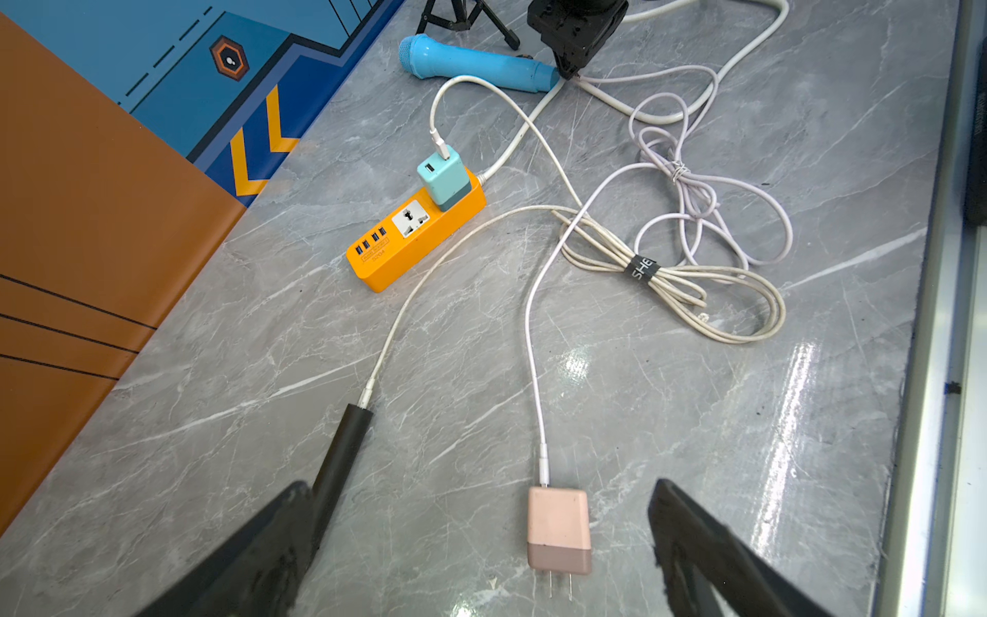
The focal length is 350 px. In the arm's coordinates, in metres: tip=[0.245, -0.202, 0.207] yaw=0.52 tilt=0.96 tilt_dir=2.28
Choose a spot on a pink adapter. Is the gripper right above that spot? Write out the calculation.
Pink adapter: at (557, 527)
Spot straight below the gripper: (548, 492)
Gap right in the picture ~ 0.005 m
Gap up in the picture ~ -0.019 m
Picture right, in the arm's axes = (cos(yaw), sin(yaw)) = (cos(0.52), sin(0.52)) = (0.868, 0.497)
Picture up, in the arm's axes = (-sin(yaw), cos(yaw)) = (-0.497, 0.868)
Move = gap right * picture right + gap up * picture up = 0.005 * (0.868, 0.497) + (-0.019) * (-0.497, 0.868) = (0.014, -0.014) m
Goal = tip + move = (0.245, -0.202) + (0.014, -0.014) = (0.259, -0.216) m
Length of the move = sqrt(0.014**2 + (-0.014)**2) = 0.01980 m
Lined up (within 0.02 m)? 0.01980 < 0.02, so yes
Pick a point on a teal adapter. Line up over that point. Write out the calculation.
Teal adapter: at (444, 179)
Spot straight below the gripper: (548, 492)
Gap right in the picture ~ -0.071 m
Gap up in the picture ~ 0.248 m
Picture right, in the arm's axes = (cos(yaw), sin(yaw)) = (cos(0.52), sin(0.52)) = (0.868, 0.497)
Picture up, in the arm's axes = (-sin(yaw), cos(yaw)) = (-0.497, 0.868)
Move = gap right * picture right + gap up * picture up = -0.071 * (0.868, 0.497) + 0.248 * (-0.497, 0.868) = (-0.185, 0.180) m
Goal = tip + move = (0.245, -0.202) + (-0.185, 0.180) = (0.060, -0.022) m
Length of the move = sqrt((-0.185)**2 + 0.180**2) = 0.258 m
Lined up to begin with (within 0.02 m)? 0.258 >= 0.02, so no
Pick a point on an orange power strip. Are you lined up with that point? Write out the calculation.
Orange power strip: at (417, 234)
Spot straight below the gripper: (548, 492)
Gap right in the picture ~ -0.114 m
Gap up in the picture ~ 0.223 m
Picture right, in the arm's axes = (cos(yaw), sin(yaw)) = (cos(0.52), sin(0.52)) = (0.868, 0.497)
Picture up, in the arm's axes = (-sin(yaw), cos(yaw)) = (-0.497, 0.868)
Move = gap right * picture right + gap up * picture up = -0.114 * (0.868, 0.497) + 0.223 * (-0.497, 0.868) = (-0.210, 0.137) m
Goal = tip + move = (0.245, -0.202) + (-0.210, 0.137) = (0.035, -0.065) m
Length of the move = sqrt((-0.210)**2 + 0.137**2) = 0.251 m
Lined up (within 0.02 m)? 0.251 >= 0.02, so no
